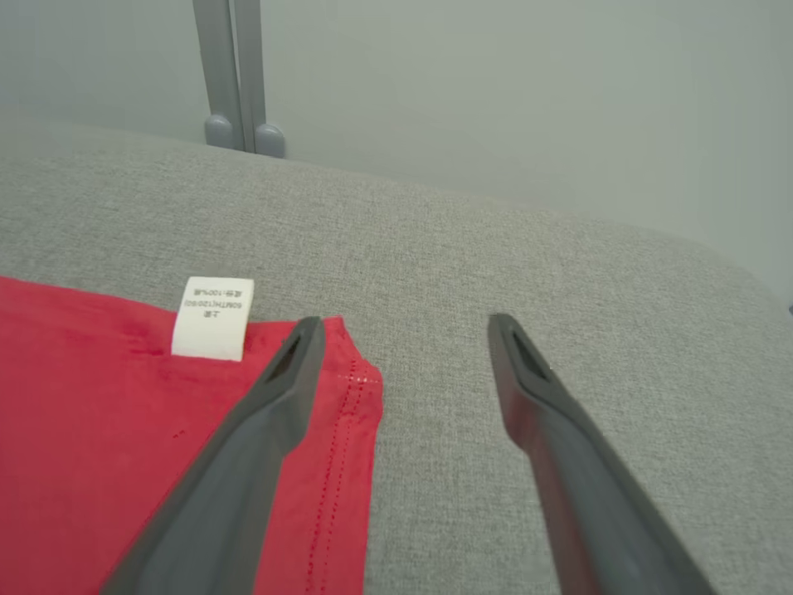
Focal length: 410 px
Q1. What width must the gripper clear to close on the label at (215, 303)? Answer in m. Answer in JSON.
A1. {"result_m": 0.026}

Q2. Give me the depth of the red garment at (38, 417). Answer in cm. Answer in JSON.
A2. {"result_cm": 13.7}

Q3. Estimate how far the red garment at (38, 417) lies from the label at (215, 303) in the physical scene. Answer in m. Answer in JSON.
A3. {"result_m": 0.069}

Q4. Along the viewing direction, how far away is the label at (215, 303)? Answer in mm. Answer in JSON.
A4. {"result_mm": 156}

